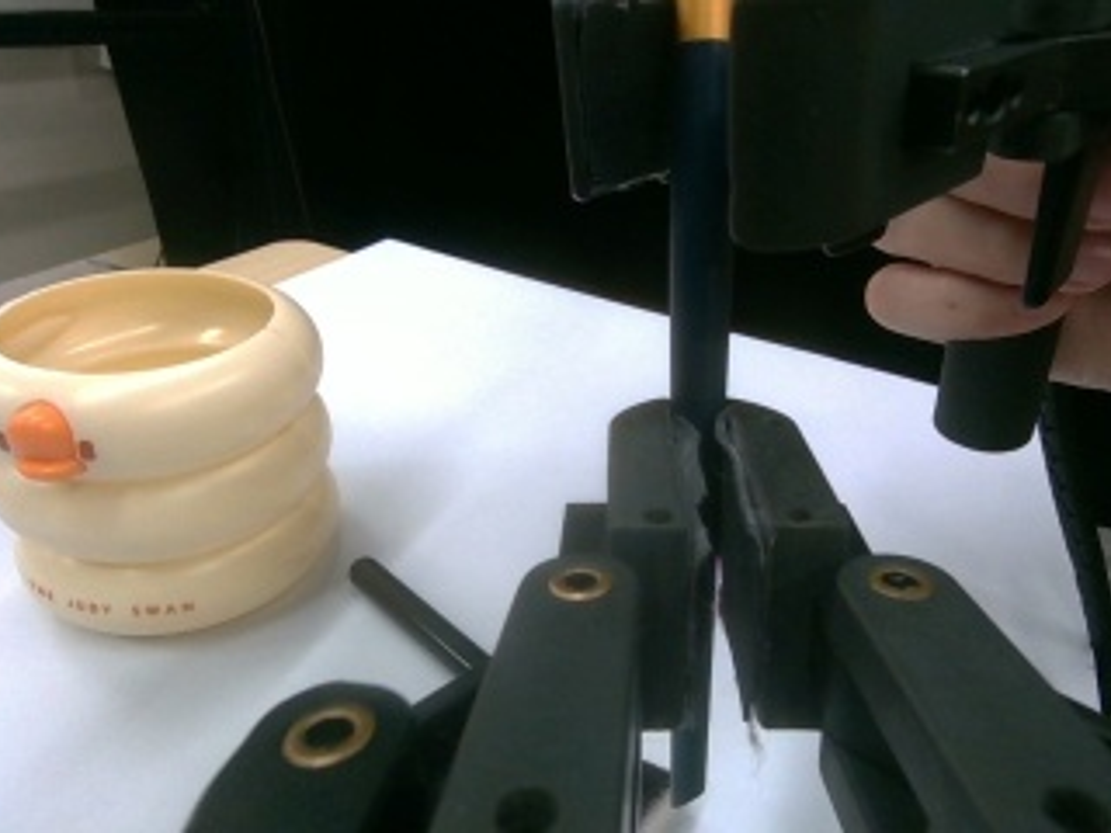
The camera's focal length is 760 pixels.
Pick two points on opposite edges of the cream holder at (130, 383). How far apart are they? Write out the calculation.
Real size ~ 12.6 cm
Edges: (119, 272), (170, 629)
Size in pixels = sqrt((170 - 119)**2 + (629 - 272)**2) = 361 px
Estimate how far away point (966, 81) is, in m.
0.08
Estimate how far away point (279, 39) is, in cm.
124.3
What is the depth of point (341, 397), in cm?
39.2
